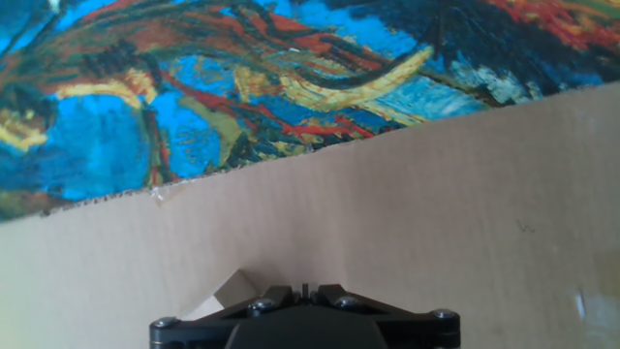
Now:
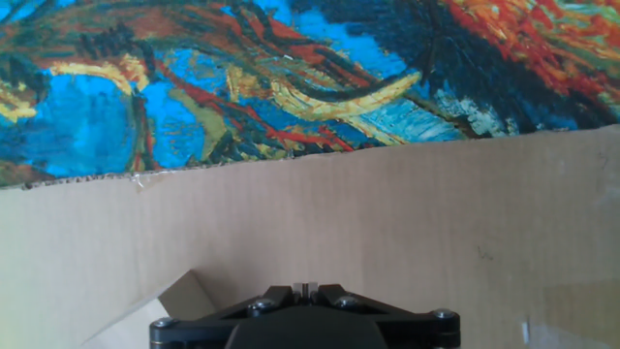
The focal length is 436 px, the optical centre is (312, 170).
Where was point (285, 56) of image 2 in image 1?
[291, 49]
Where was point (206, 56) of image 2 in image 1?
[212, 60]
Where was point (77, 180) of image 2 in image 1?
[96, 201]
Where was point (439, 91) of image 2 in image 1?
[454, 63]
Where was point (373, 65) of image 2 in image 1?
[382, 46]
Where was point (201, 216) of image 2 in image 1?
[225, 223]
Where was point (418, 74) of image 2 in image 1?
[429, 48]
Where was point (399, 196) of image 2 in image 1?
[427, 176]
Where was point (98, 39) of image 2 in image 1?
[101, 57]
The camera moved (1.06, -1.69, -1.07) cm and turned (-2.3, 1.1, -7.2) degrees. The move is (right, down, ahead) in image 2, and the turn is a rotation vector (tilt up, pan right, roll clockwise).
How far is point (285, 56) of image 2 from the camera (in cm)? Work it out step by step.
In image 1: (291, 49)
Lens distortion: small
With the camera's turn undone = (291, 49) rotated by (2.3, -1.1, 7.2) degrees = (299, 28)
Shift in y = 28 - 56 = -28 px
Pixels from centre = 28 - 170 = -142 px
Depth = (focal length * move down - pixels from centre * move ahead) / shift = (436 * (-1.69) - (-142) * (-1.07)) / (-28) = (-736.84 - 151.94) / (-28) = -888.78 / (-28) = 31.7 cm
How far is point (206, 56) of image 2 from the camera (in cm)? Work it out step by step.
In image 1: (212, 60)
Lens distortion: small
With the camera's turn undone = (212, 60) rotated by (2.3, -1.1, 7.2) degrees = (218, 28)
Shift in y = 28 - 56 = -28 px
Pixels from centre = 28 - 170 = -142 px
Depth = (focal length * move down - pixels from centre * move ahead) / shift = (436 * (-1.69) - (-142) * (-1.07)) / (-28) = (-736.84 - 151.94) / (-28) = -888.78 / (-28) = 31.7 cm
